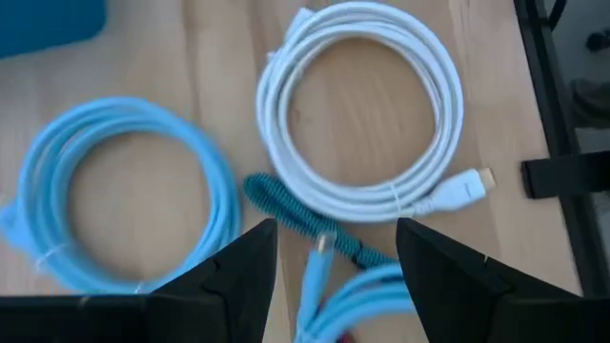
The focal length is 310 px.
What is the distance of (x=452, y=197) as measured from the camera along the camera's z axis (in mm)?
193

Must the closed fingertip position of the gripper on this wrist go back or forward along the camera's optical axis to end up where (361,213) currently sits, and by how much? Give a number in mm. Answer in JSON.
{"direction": "forward", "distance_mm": 81}

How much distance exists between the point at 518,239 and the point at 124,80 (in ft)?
0.949

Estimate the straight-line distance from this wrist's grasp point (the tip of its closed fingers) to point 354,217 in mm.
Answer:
84

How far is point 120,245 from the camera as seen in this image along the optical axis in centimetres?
20.7

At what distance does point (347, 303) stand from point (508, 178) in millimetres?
133

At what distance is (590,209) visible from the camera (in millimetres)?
195

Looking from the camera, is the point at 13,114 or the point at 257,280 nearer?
the point at 257,280

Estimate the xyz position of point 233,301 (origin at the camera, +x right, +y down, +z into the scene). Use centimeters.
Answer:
(-1.5, 2.6, 6.3)

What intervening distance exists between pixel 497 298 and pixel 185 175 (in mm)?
194

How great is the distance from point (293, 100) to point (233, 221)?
9.1cm

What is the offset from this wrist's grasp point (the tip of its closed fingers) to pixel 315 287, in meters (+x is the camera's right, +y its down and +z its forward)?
(-0.006, 0.047, 0.071)

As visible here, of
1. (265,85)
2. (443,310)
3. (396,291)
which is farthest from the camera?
(265,85)

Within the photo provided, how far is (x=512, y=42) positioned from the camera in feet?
0.691

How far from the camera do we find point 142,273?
204mm

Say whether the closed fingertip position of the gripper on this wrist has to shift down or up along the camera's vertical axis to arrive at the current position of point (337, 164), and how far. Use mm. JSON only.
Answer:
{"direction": "up", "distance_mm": 26}

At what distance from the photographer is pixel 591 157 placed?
19.3 cm

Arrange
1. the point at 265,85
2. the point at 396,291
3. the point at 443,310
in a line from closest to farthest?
1. the point at 443,310
2. the point at 396,291
3. the point at 265,85

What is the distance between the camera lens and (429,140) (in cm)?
20.6

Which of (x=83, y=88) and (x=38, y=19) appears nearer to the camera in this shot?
(x=38, y=19)

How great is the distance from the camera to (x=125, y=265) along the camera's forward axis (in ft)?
0.673

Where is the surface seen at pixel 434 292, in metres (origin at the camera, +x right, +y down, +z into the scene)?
(0.034, 0.031, 0.081)

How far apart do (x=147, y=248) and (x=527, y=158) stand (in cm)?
26.0

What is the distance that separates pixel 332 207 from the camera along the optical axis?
0.191 meters

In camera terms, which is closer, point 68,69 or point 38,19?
point 38,19

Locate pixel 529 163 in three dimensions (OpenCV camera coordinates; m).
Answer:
(0.144, -0.007, 0.198)

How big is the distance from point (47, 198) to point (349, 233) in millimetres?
198
